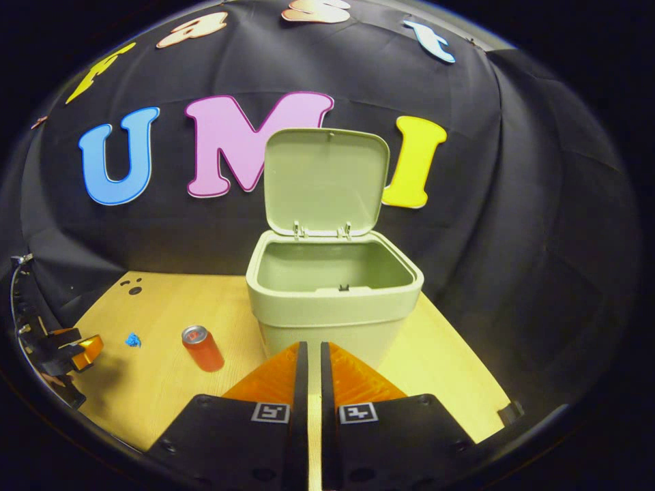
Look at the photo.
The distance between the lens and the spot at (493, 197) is 59.2 cm.
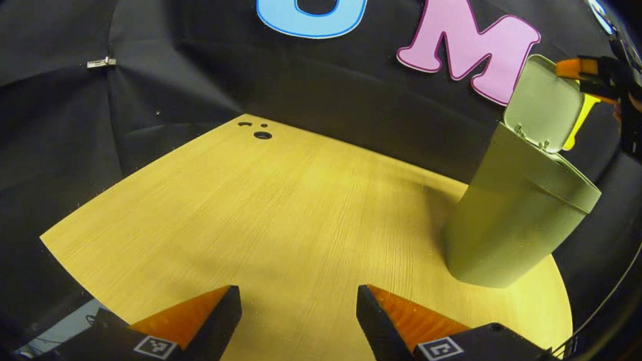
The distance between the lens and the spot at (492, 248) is 32.7 cm.
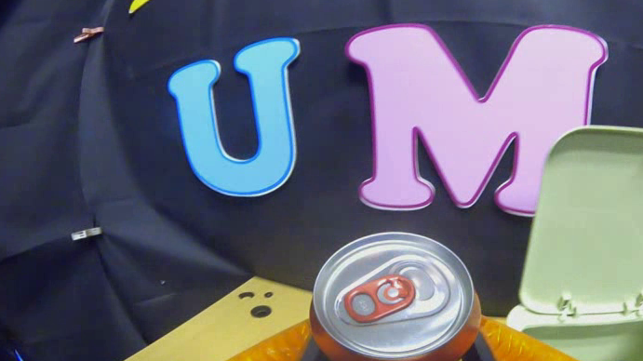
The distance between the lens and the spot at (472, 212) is 38.8 cm.
